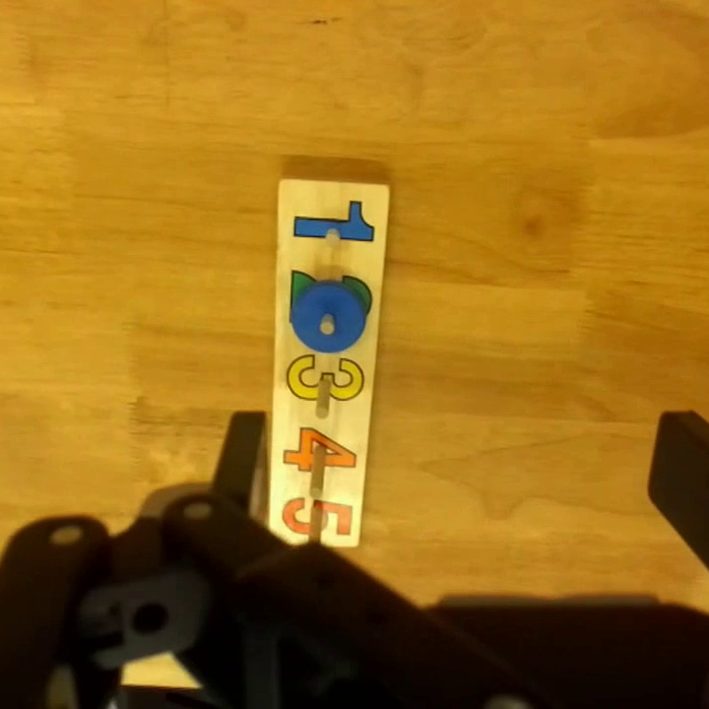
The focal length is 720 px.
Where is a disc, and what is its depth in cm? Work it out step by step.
Pixel: (348, 317)
Edges: (302, 292), (354, 343)
Span in pixels = √((354 - 302)² + (343 - 292)²) = 73 px
Actual span ≈ 3.7 cm
Depth = focal length × actual span / span in pixels = 720 × 3.7 / 73 = 36.5 cm
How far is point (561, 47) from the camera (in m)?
0.327
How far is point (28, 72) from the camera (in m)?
0.338
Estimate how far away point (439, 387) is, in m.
0.397
